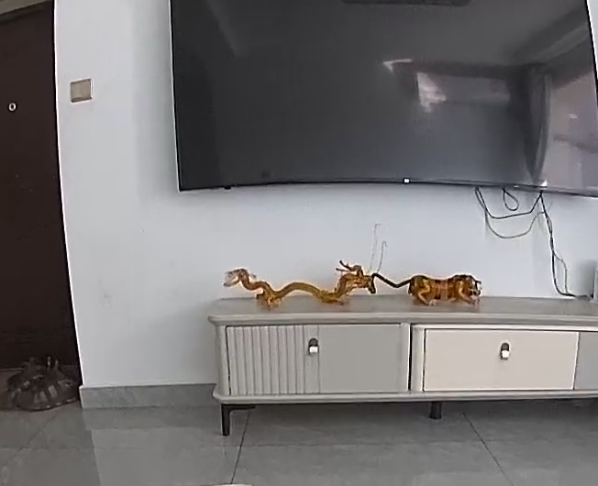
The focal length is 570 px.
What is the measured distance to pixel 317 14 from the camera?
2.042m

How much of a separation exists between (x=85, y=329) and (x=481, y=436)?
1.631 meters

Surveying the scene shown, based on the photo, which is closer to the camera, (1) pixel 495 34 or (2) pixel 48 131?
(1) pixel 495 34

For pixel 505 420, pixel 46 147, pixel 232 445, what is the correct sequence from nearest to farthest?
pixel 232 445 < pixel 505 420 < pixel 46 147

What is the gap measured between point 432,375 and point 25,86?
2431mm

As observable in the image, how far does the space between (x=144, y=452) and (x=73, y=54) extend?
160.2 centimetres

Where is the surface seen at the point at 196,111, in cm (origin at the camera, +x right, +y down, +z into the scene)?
(-35.4, -49.1, 200.2)

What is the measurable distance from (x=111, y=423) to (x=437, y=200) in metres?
1.580

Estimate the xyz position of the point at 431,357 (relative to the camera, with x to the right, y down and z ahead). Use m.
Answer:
(0.437, 0.360, 1.799)

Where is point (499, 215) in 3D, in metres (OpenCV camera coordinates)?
(0.759, -0.140, 2.086)

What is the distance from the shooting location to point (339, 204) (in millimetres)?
2065

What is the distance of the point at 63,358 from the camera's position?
2621mm

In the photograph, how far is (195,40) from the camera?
2.016 meters

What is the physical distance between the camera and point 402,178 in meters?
2.032

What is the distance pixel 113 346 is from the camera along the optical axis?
204.5 cm

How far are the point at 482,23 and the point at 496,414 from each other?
64.84 inches

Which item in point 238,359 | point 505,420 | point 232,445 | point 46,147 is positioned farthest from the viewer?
point 46,147

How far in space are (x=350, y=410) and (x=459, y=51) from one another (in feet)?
4.915

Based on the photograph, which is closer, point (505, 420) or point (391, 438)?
point (391, 438)

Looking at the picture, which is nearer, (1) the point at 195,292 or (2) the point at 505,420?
(1) the point at 195,292

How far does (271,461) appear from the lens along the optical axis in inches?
71.47

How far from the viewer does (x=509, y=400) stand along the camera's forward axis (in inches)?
85.85

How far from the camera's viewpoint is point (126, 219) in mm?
2056
